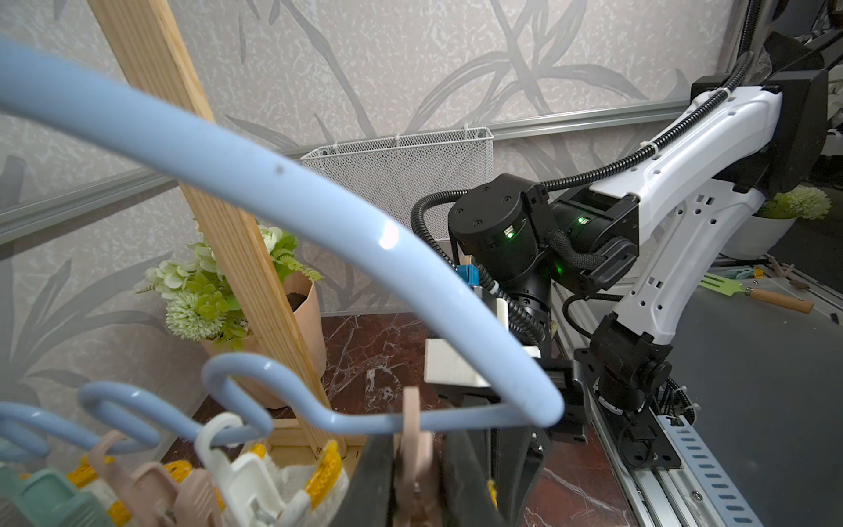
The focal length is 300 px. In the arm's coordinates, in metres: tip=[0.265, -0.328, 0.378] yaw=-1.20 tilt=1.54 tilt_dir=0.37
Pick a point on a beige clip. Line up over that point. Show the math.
Beige clip: pixel (412, 451)
Spot straight below the gripper: (420, 429)
Error right in the image ~ 0.000 m
Error up in the image ~ -0.016 m
Image right, in the arm's axes = (cos(yaw), sin(yaw)) = (cos(-1.20), sin(-1.20)) = (0.362, -0.932)
Image up, in the arm's axes = (-sin(yaw), cos(yaw)) = (0.932, 0.362)
Move = error right * image right + error up * image up = 0.000 * (0.362, -0.932) + (-0.016) * (0.932, 0.362) = (-0.015, -0.006) m
Goal = tip + move = (0.265, -0.328) + (-0.015, -0.006) = (0.250, -0.334) m
Distance to move = sqrt((-0.015)**2 + (-0.006)**2) = 0.016 m
Lined up to begin with (within 0.02 m)? 0.016 < 0.02, so yes
